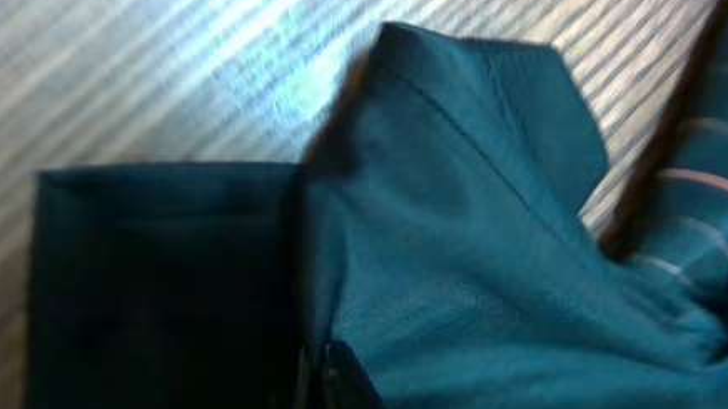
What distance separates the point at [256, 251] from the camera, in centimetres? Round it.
Around 11 cm.
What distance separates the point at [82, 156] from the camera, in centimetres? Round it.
Around 10 cm.
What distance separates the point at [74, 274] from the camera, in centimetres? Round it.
Around 10 cm.
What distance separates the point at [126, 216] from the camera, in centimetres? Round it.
Around 10 cm.
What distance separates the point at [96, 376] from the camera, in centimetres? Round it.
Around 10 cm.
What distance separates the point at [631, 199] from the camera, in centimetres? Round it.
Around 13 cm.
